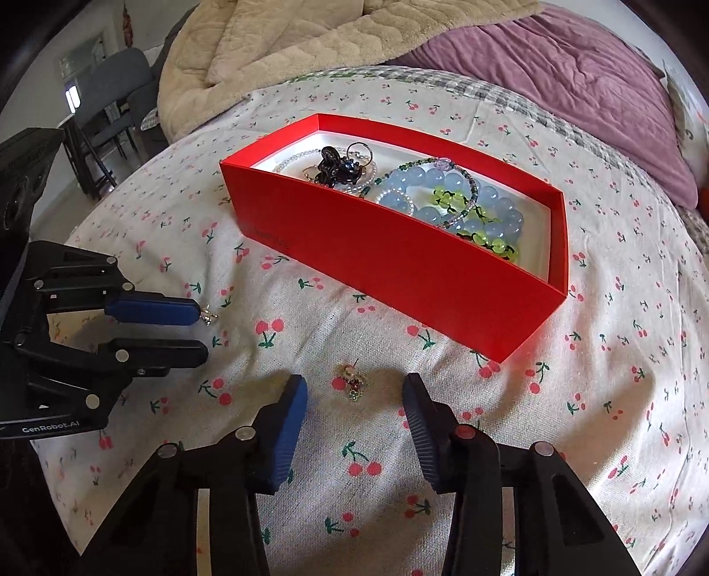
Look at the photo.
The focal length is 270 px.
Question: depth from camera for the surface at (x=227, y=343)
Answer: Somewhere near 128 millimetres.

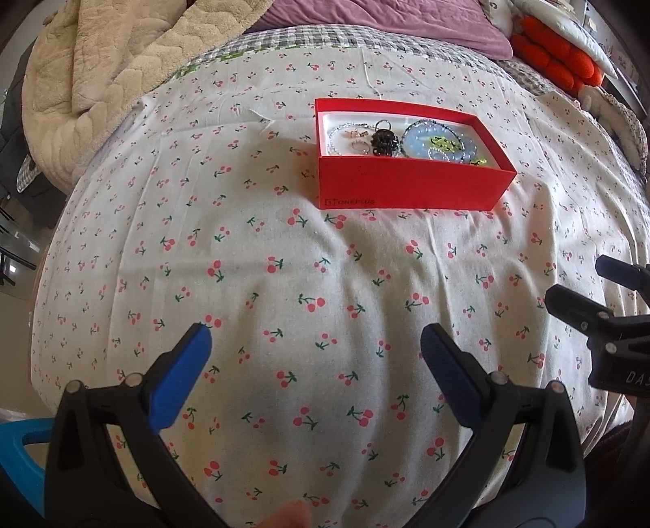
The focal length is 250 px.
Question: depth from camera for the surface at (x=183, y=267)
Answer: Somewhere near 186 millimetres.

